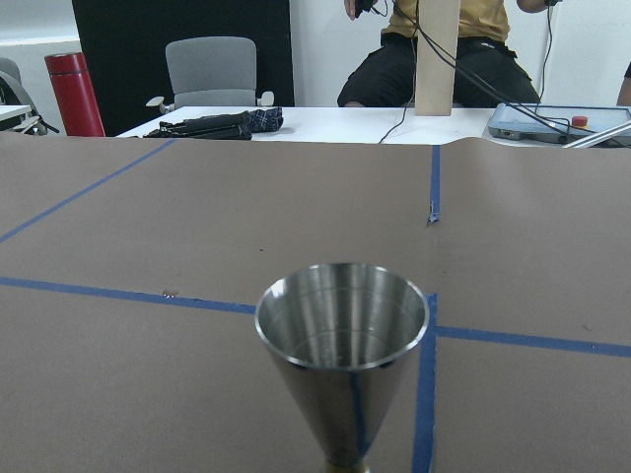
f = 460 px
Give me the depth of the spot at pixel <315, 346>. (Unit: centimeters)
It's 15 centimeters away.
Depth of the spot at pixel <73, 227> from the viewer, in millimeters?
Approximately 461 millimeters.
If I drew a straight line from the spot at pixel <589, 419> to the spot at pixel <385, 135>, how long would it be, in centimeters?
I'd say 88 centimeters.
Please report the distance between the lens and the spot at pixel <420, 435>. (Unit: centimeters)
23 centimeters or so.
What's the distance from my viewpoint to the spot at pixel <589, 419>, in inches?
9 inches, roughly.
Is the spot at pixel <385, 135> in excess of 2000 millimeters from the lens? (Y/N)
N
